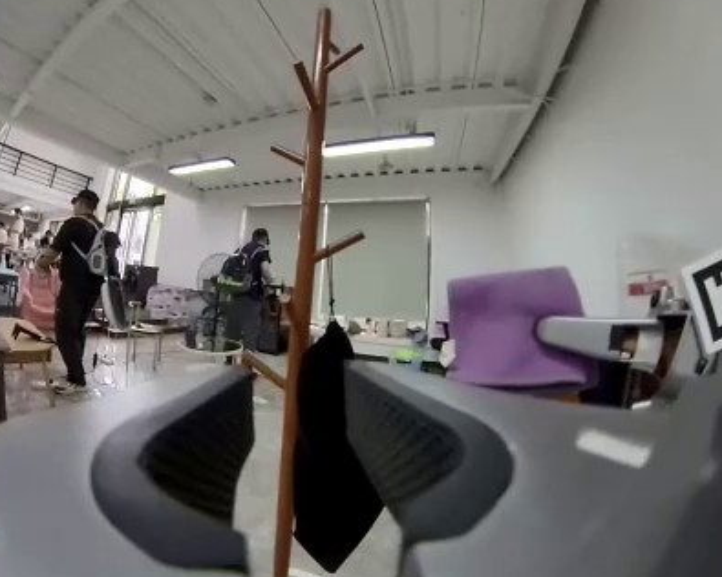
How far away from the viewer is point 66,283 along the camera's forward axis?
4.203 feet

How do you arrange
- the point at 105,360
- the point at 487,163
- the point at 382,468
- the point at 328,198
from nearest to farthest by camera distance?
the point at 382,468, the point at 105,360, the point at 487,163, the point at 328,198

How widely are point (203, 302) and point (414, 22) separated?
413.8 centimetres

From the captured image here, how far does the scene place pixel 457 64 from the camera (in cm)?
174.4

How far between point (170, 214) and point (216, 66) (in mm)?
3727

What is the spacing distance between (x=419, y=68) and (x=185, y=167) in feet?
9.666

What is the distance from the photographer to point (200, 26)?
1.147 m

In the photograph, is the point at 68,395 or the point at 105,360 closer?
the point at 68,395

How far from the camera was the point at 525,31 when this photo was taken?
132.9 cm

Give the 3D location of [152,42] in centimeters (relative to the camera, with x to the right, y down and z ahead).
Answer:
(-151.8, -181.7, 116.8)

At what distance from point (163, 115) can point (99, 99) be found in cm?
74.6

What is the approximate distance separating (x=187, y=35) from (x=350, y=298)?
3764 mm

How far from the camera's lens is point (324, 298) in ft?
14.432

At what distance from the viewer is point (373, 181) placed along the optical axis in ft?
13.163

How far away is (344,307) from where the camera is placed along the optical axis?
14.008 ft

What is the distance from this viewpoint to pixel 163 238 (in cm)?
435.3

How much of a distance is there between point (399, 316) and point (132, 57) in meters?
4.367

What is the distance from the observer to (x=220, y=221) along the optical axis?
426.9 cm

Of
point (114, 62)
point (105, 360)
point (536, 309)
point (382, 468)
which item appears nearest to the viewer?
point (382, 468)

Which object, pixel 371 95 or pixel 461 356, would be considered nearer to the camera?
pixel 461 356

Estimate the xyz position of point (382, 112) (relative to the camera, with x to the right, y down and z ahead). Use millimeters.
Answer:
(252, -1572, 2192)

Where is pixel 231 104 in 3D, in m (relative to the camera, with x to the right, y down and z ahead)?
(-1.252, -1.814, 2.139)

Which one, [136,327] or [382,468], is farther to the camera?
[136,327]
